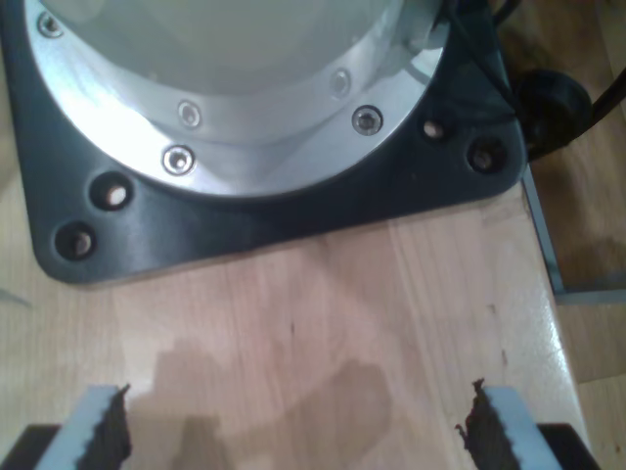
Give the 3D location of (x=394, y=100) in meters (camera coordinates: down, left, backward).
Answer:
(-0.039, -0.022, -0.167)

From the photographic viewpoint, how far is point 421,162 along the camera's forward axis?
175 millimetres

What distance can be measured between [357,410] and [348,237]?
0.050 m

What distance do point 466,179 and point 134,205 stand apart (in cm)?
9.7

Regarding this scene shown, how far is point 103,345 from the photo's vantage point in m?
0.174

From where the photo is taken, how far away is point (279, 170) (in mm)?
164

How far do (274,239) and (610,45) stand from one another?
3.191 ft

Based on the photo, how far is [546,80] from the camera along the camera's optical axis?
0.566 feet

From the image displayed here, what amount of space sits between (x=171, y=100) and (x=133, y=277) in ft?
0.187

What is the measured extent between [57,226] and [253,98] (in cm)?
7.4

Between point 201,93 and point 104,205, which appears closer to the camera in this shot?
point 201,93

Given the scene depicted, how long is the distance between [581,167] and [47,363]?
89.0 cm

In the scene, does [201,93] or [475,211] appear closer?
[201,93]

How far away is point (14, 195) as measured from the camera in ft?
0.585

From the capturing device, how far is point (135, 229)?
0.173 m

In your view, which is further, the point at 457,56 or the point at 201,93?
the point at 457,56

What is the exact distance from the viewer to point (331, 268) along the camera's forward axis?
177mm

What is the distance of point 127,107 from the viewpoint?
6.48 inches

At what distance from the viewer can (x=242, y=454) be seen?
0.171m

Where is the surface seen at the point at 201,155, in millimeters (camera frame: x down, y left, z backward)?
(-23, 31, -164)

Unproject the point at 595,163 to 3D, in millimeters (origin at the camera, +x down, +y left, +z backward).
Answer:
(-116, -425, -911)
